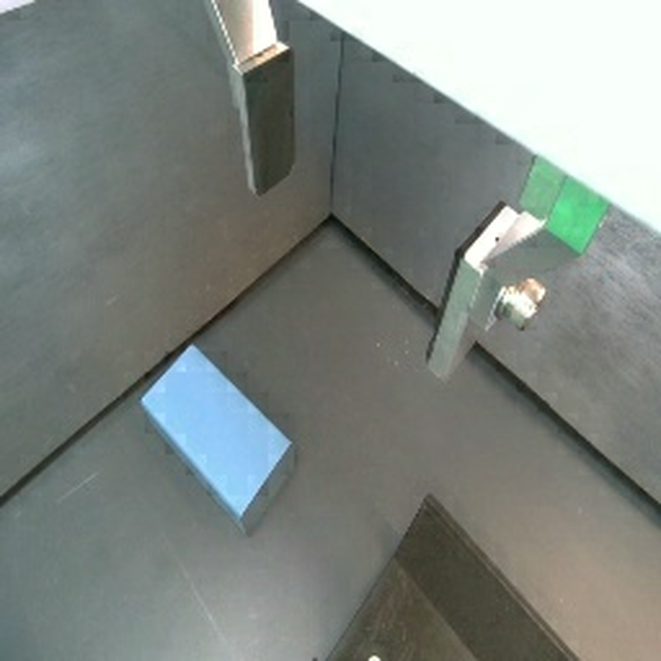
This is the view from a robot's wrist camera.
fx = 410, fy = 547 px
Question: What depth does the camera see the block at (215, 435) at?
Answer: 27.3 centimetres

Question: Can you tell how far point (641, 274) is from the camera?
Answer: 28.2 centimetres

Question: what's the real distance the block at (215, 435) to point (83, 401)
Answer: 11.1 centimetres

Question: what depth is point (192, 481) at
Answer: 29.0 centimetres

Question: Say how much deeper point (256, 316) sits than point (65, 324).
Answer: 6.7 centimetres

